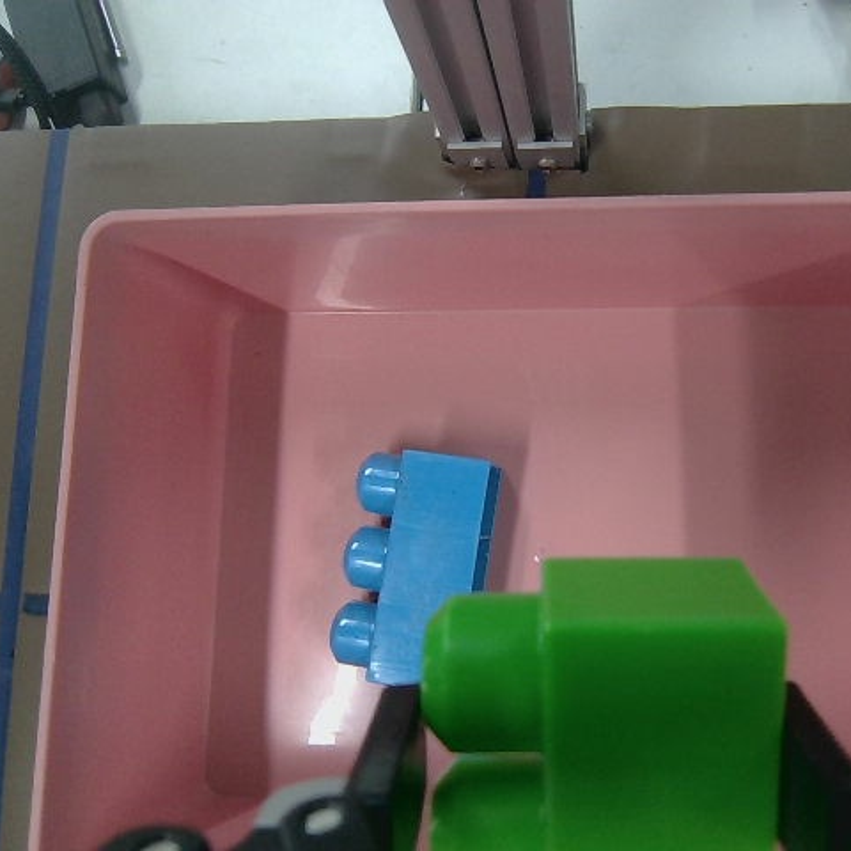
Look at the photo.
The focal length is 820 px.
Would nudging the blue block at (x=426, y=559) leftward in the camera's view give it more room from the green block at (x=635, y=674)? yes
When passing the green block at (x=635, y=674) over to the blue block at (x=426, y=559), does the object travel rightward in the photo? no
